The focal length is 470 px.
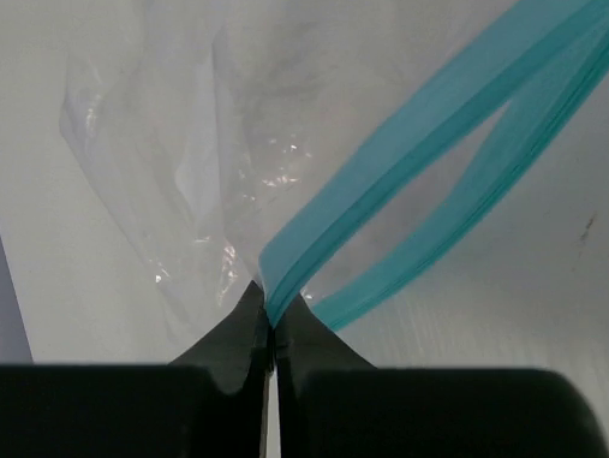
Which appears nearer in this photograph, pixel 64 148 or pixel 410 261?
pixel 410 261

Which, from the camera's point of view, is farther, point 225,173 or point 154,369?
point 225,173

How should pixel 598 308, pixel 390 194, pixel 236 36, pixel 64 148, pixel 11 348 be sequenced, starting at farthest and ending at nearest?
pixel 11 348 → pixel 64 148 → pixel 236 36 → pixel 390 194 → pixel 598 308

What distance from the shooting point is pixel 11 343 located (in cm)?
46.3

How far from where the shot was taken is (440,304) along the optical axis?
16.1cm

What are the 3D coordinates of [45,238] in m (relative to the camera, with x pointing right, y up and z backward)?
(-0.211, -0.008, -0.369)

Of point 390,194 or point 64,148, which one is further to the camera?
point 64,148

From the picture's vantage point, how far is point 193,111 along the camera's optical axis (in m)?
0.226

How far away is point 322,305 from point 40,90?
0.273m

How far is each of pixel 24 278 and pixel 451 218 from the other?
0.407m

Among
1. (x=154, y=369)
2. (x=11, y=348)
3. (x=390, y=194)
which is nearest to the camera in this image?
(x=154, y=369)

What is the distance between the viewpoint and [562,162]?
130mm

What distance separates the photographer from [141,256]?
27.8cm

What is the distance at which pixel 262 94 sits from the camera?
19.8 centimetres

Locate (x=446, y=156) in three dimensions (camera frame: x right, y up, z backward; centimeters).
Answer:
(4.5, 2.3, -15.1)

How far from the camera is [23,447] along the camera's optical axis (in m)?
0.029

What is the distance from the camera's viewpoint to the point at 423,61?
0.149 m

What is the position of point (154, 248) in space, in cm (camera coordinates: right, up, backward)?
(-8.7, -1.1, -26.8)

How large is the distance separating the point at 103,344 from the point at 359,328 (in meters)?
0.230

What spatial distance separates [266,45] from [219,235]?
0.093 m

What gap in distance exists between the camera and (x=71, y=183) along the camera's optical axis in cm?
32.0

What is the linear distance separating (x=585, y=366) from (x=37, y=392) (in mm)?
147

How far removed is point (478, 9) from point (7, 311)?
1.664 ft
